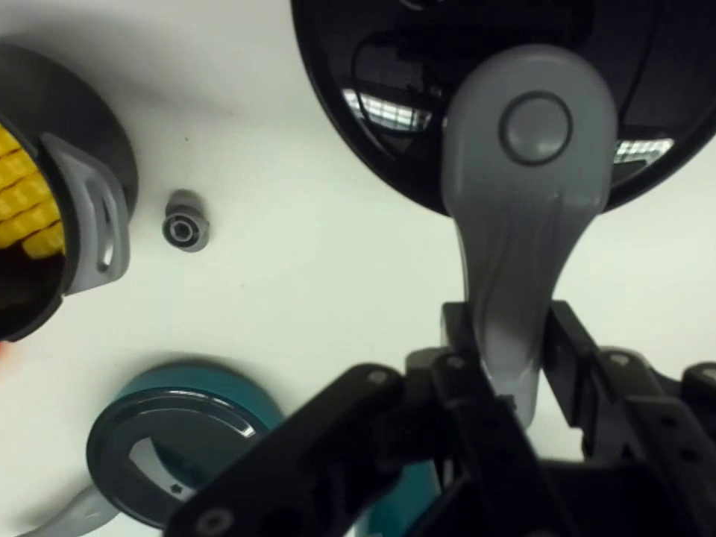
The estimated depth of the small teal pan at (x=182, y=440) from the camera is 31.9 cm.
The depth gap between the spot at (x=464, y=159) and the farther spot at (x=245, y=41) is 12.0 cm.
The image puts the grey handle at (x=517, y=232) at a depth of 14.2 cm.
